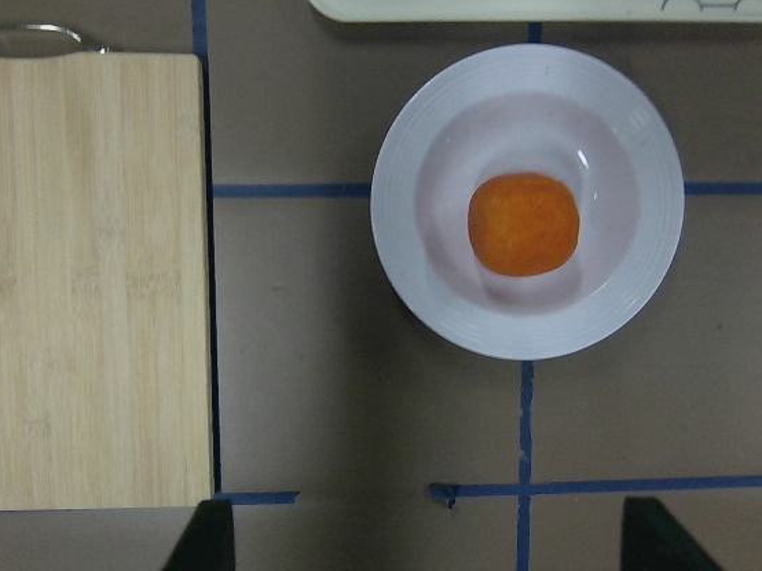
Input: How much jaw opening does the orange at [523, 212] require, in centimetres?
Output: 7.2 centimetres
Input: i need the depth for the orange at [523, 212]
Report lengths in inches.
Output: 16.1 inches
